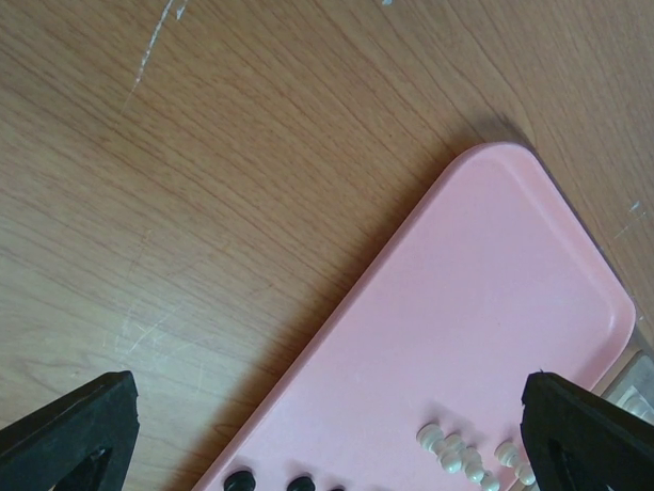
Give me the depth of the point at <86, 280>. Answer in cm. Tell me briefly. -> The z-distance from the camera to the point at <86, 280> is 14.8cm.
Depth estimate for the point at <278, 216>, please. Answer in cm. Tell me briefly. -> The distance from the camera to the point at <278, 216> is 16.9cm.
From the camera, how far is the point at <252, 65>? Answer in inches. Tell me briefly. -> The point at <252, 65> has a depth from the camera of 5.7in.
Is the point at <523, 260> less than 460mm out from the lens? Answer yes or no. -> Yes
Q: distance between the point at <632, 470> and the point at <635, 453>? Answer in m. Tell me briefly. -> The straight-line distance between the point at <632, 470> and the point at <635, 453> is 0.003m.
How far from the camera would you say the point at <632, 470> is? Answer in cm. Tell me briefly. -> In camera coordinates, the point at <632, 470> has a depth of 6.1cm.
